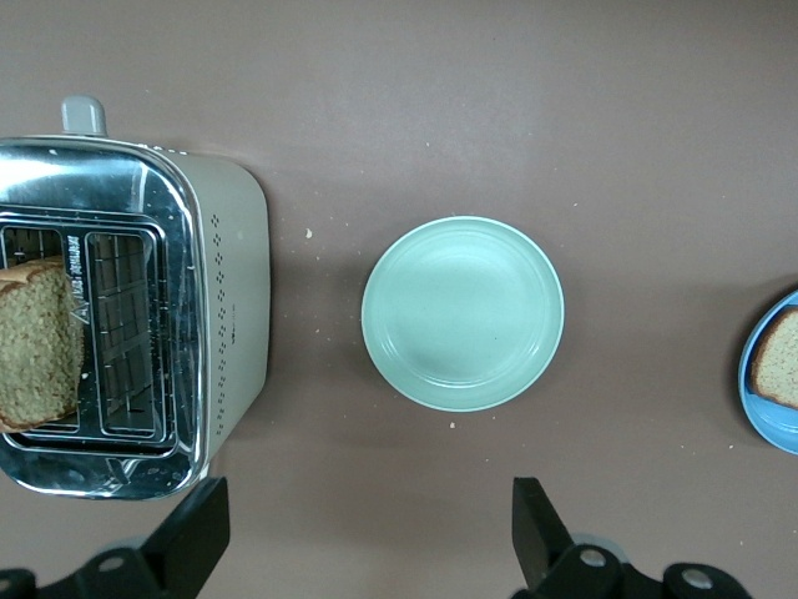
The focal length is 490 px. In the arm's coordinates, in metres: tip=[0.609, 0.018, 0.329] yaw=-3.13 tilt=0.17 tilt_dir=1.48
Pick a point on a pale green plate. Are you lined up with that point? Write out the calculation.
Pale green plate: pixel (464, 313)
Going straight down, the gripper lands at: (397, 285)
Gap right in the image ~ 0.068 m
Gap up in the image ~ -0.033 m
Image right, in the arm's axes = (cos(yaw), sin(yaw)) = (cos(-3.13), sin(-3.13)) = (-1.000, -0.012)
Image up, in the arm's axes = (-sin(yaw), cos(yaw)) = (0.012, -1.000)
Move = gap right * image right + gap up * image up = 0.068 * (-1.000, -0.012) + (-0.033) * (0.012, -1.000) = (-0.068, 0.032) m
Goal = tip + move = (0.609, 0.018) + (-0.068, 0.032) = (0.541, 0.050) m
Length of the move = sqrt((-0.068)**2 + 0.032**2) = 0.075 m
Lined up (within 0.02 m)? 0.075 >= 0.02, so no
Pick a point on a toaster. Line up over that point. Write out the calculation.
Toaster: pixel (136, 313)
Going straight down, the gripper lands at: (397, 285)
Gap right in the image ~ -0.186 m
Gap up in the image ~ 0.011 m, ignoring height (the point only appears below the landing spot because of the viewpoint)
Image right, in the arm's axes = (cos(yaw), sin(yaw)) = (cos(-3.13), sin(-3.13)) = (-1.000, -0.012)
Image up, in the arm's axes = (-sin(yaw), cos(yaw)) = (0.012, -1.000)
Move = gap right * image right + gap up * image up = -0.186 * (-1.000, -0.012) + 0.011 * (0.012, -1.000) = (0.186, -0.009) m
Goal = tip + move = (0.609, 0.018) + (0.186, -0.009) = (0.795, 0.009) m
Length of the move = sqrt(0.186**2 + (-0.009)**2) = 0.186 m
Lined up to begin with (within 0.02 m)? 0.186 >= 0.02, so no
